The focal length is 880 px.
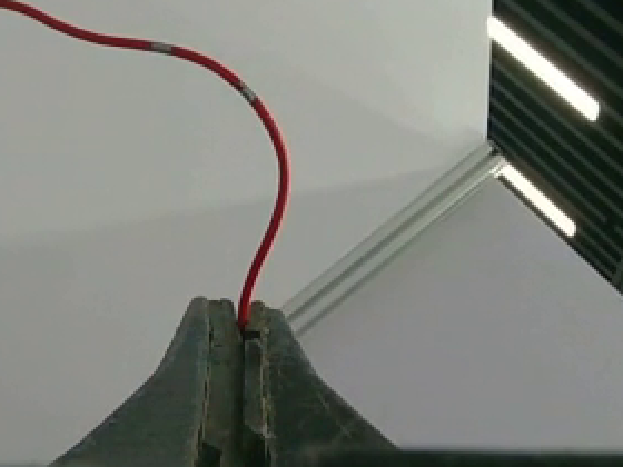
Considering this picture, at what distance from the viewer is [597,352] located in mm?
928

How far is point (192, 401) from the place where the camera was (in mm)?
96

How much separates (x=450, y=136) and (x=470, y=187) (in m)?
0.086

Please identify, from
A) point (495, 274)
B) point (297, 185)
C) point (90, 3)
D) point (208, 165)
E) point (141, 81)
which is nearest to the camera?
point (90, 3)

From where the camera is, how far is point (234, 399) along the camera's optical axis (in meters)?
0.099

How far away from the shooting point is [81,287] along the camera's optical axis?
2.179 feet

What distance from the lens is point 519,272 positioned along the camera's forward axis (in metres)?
0.970

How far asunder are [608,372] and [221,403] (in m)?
0.888

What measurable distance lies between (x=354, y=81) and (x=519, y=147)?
10.418 feet

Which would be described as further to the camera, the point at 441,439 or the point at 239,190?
the point at 441,439

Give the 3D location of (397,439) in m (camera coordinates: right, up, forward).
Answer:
(0.088, -0.213, 0.920)

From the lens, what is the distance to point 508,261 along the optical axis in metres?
0.976

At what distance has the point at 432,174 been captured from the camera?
3.199 ft

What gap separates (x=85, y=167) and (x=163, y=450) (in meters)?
0.503

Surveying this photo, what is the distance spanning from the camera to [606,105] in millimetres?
2963

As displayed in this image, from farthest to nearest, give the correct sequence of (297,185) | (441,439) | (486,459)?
1. (441,439)
2. (297,185)
3. (486,459)

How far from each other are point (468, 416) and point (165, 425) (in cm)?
86.5

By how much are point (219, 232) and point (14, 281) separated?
0.653 ft

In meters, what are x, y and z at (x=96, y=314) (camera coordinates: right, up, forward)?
(-0.176, -0.066, 0.708)

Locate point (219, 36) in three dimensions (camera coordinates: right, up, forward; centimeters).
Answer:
(-6.0, 12.7, 56.0)

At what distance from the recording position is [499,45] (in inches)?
128.41

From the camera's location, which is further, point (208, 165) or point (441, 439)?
point (441, 439)

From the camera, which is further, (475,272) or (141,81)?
(475,272)
